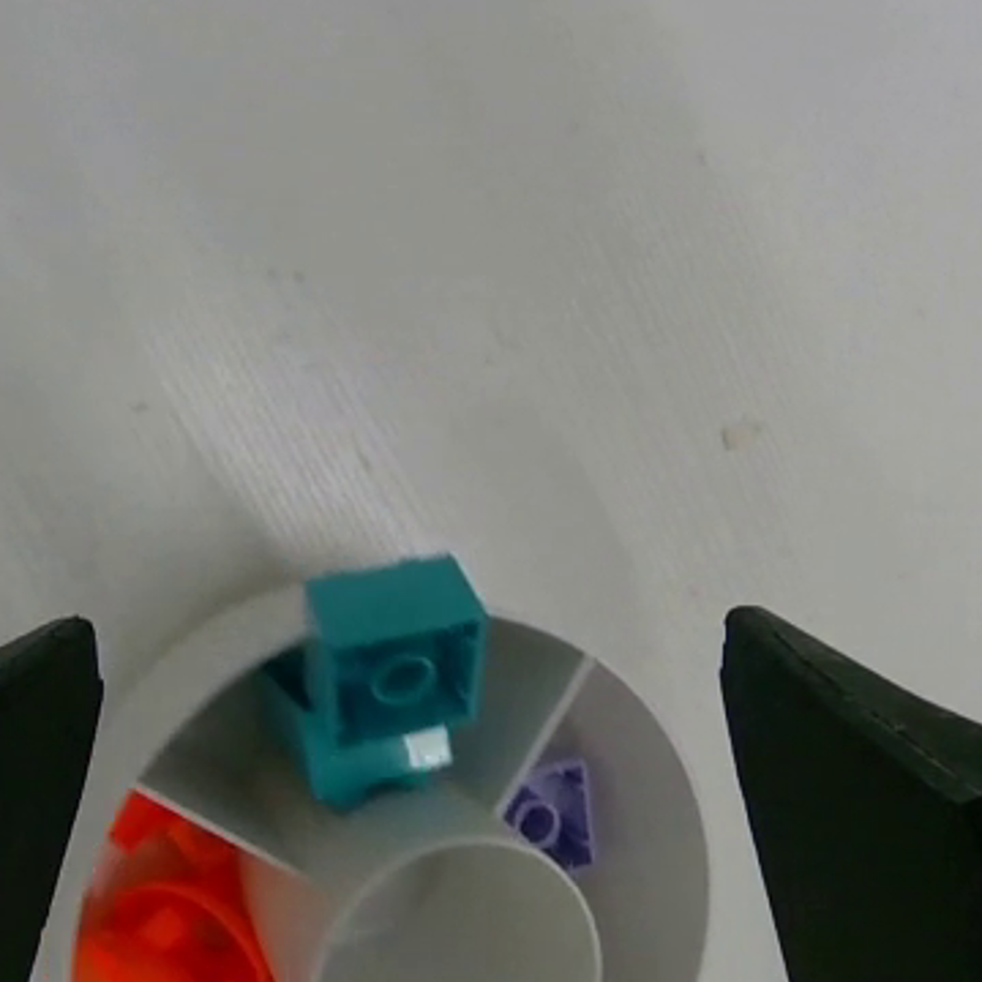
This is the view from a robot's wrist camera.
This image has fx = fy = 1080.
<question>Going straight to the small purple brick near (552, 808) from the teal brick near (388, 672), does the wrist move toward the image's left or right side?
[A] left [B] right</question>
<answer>B</answer>
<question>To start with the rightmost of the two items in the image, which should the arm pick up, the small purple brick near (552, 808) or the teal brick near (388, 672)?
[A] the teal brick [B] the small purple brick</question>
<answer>B</answer>
